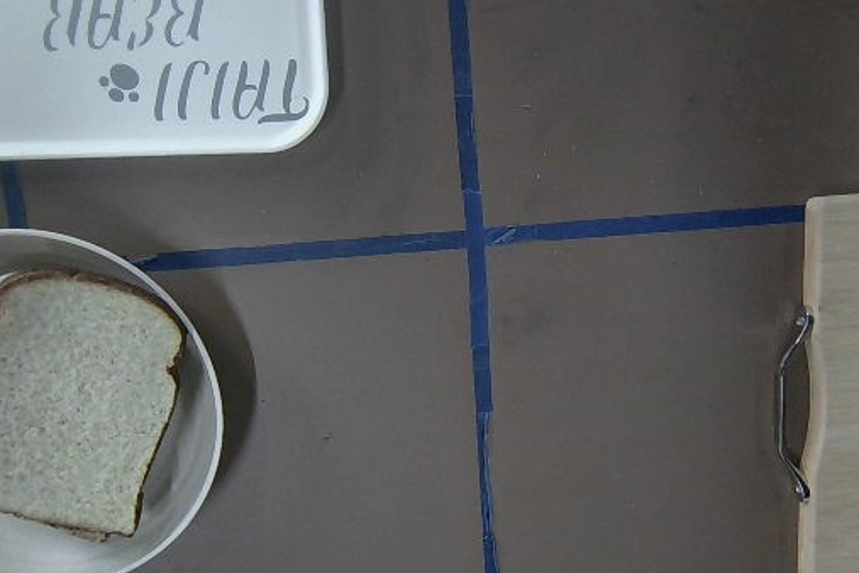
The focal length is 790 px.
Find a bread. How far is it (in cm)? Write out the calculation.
Pixel: (61, 394)
Endpoints: (22, 516), (95, 275)
Span in pixels = sqrt((95 - 22)**2 + (516 - 275)**2) = 252 px
Real span ~ 13.4 cm
Distance = focal length * real span / span in pixels = 790 * 13.4 / 252 = 42.0 cm
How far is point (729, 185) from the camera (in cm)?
44.0
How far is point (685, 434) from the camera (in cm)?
46.7
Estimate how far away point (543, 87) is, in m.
0.424
